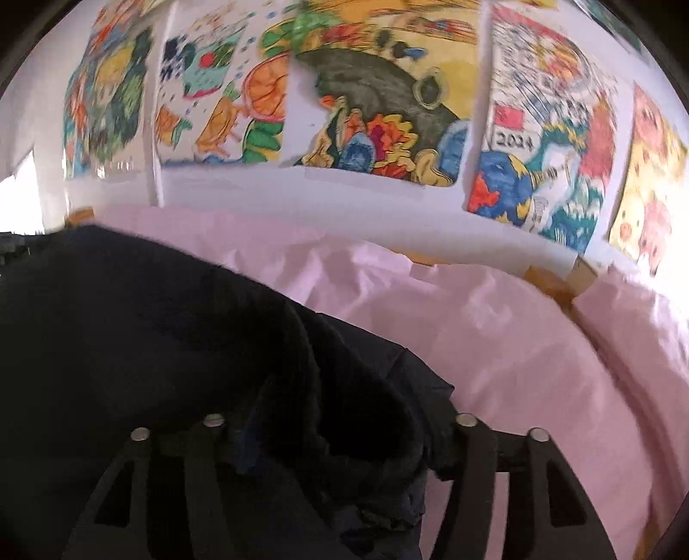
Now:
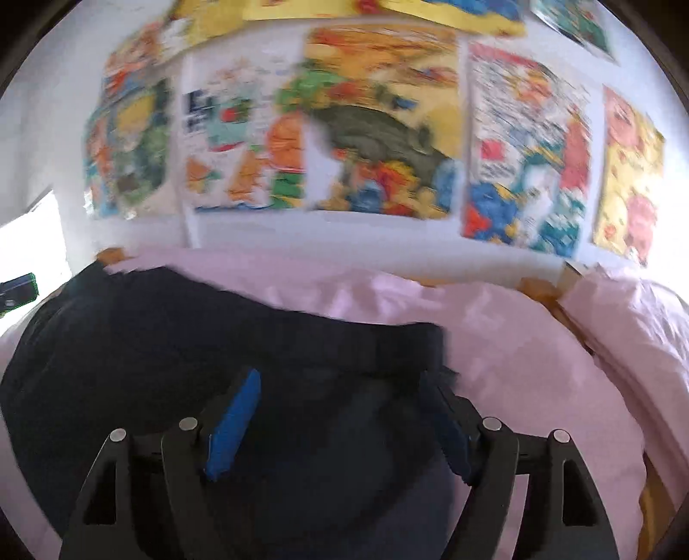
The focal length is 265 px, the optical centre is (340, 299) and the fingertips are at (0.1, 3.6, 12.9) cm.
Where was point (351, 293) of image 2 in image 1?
[322, 264]
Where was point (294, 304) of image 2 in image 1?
[254, 274]
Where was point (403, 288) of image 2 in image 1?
[389, 263]
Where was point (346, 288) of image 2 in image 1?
[319, 258]
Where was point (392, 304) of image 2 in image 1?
[374, 281]
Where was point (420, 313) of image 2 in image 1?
[408, 294]
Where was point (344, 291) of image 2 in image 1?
[316, 262]
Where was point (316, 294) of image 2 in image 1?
[282, 263]
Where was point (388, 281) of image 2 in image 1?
[371, 253]
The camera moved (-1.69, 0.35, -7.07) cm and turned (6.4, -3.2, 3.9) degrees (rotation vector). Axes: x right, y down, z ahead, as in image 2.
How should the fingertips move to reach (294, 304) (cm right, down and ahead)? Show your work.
Same point in image 1: (254, 274)
Lens distortion: too large to triangulate
Depth by eye: about 35.8 cm
Right of the camera = (x - centre x) * depth / focal length = (294 - 340) * 35.8 / 265 = -6.2 cm
Down from the camera = (y - centre y) * depth / focal length = (304 - 299) * 35.8 / 265 = 0.7 cm
From the fingertips = (right, down, depth) - fingertips = (-6.2, 0.7, 35.8) - (0.1, 3.6, 12.9) = (-6.3, -2.9, 22.9) cm
Between the fingers? no
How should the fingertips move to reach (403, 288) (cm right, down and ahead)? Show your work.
Same point in image 1: (389, 263)
Lens distortion: small
Without the rotation = (389, 263) rotated by (-6.4, 3.2, -3.9) degrees = (402, 289)
Disparity in x = 402 - 403 = -1 px, too small to triangulate
Depth by eye: about 37.5 cm
Right of the camera: about 9.1 cm
Down from the camera: about -1.6 cm
From the fingertips = (right, down, depth) - fingertips = (9.1, -1.6, 37.5) - (0.1, 3.6, 12.9) = (9.0, -5.2, 24.6) cm
Between the fingers? no
